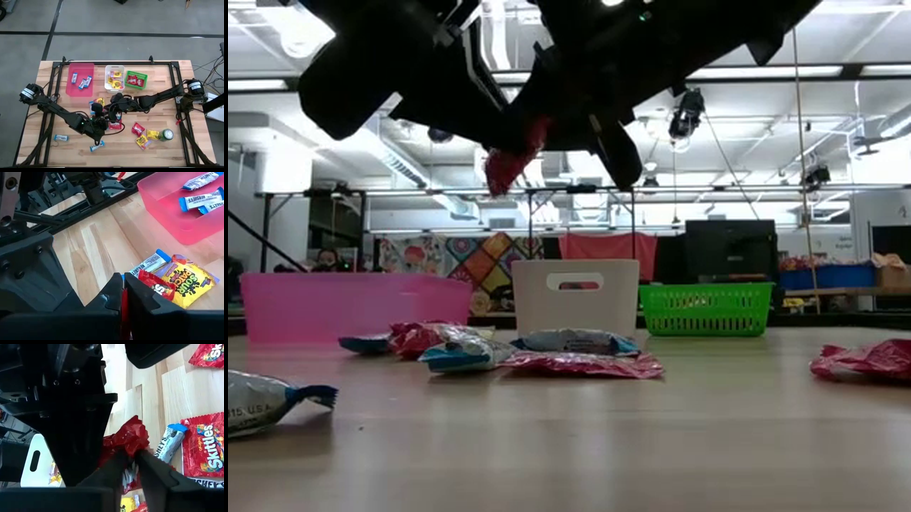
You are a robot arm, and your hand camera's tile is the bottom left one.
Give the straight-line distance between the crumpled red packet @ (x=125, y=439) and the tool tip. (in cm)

~1.3 cm

